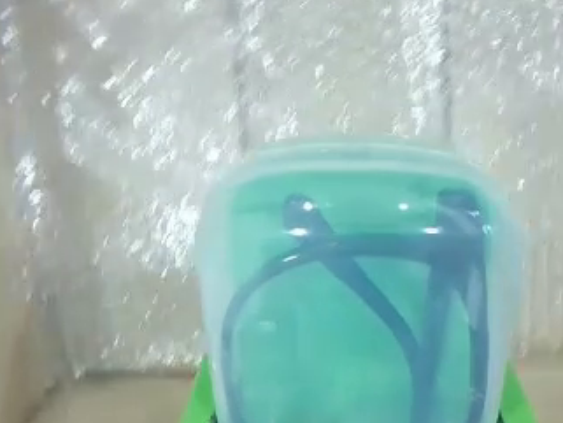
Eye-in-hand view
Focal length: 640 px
Query: In the actual world, point column 334, row 28 is how far from point column 455, row 264 (inches)?
Result: The straight-line distance between point column 334, row 28 and point column 455, row 264 is 7.5 in.
Query: How far apart are point column 185, row 197 and point column 541, row 237 in real space, point to point (inches)?
Result: Going straight from point column 185, row 197 to point column 541, row 237 covers 6.9 in.
Query: Say the depth of point column 541, row 237. (Unit: inches)
Result: The scene depth at point column 541, row 237 is 11.3 in.
Query: For this image, determine the depth of point column 185, row 197. (Unit: inches)
Result: The camera sees point column 185, row 197 at a depth of 12.1 in.
Query: What's the camera's distance to point column 497, row 81 (inches)?
Result: The range from the camera to point column 497, row 81 is 10.6 in.
Query: Estimate the distance between the camera and point column 395, row 311. (Unit: inches)
Result: Point column 395, row 311 sits 4.4 in from the camera.
